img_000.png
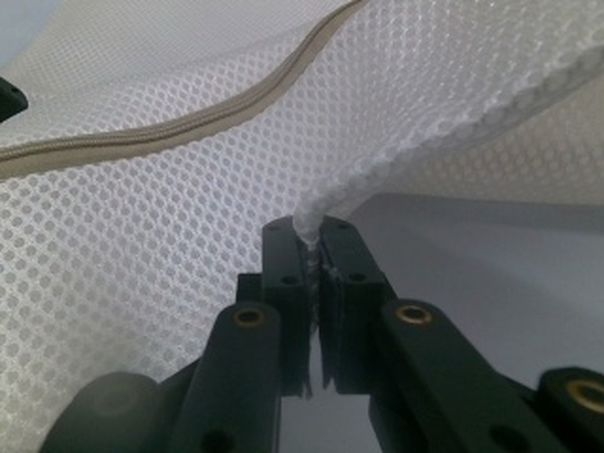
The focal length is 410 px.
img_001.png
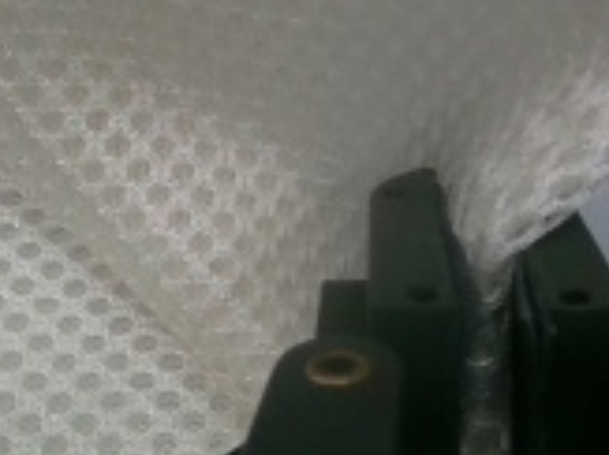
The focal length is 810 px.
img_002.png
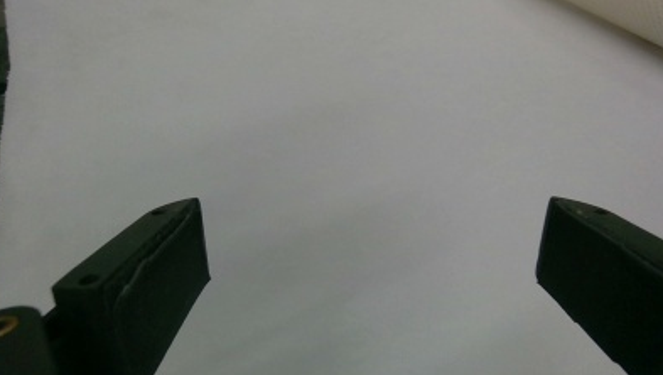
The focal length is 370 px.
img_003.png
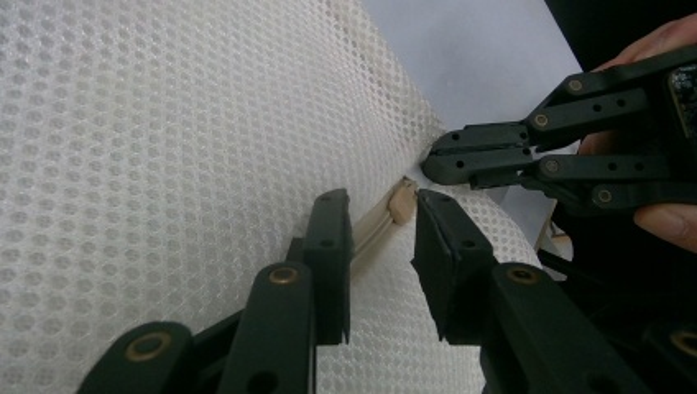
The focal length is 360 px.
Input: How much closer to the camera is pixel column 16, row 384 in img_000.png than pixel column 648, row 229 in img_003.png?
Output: 0.030 meters
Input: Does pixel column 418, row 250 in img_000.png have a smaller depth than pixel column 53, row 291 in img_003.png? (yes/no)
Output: no
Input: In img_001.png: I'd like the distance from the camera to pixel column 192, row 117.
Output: 0.136 meters
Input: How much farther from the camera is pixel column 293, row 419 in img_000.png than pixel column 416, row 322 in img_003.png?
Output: 0.021 meters
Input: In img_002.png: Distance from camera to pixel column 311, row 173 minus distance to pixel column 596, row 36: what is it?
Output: -0.105 meters
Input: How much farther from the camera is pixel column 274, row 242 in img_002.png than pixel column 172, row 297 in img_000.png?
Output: 0.059 meters
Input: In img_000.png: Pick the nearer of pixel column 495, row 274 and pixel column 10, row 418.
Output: pixel column 10, row 418
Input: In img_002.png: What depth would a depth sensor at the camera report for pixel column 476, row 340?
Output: 0.170 meters
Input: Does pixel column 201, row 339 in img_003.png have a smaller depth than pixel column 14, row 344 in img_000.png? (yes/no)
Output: yes
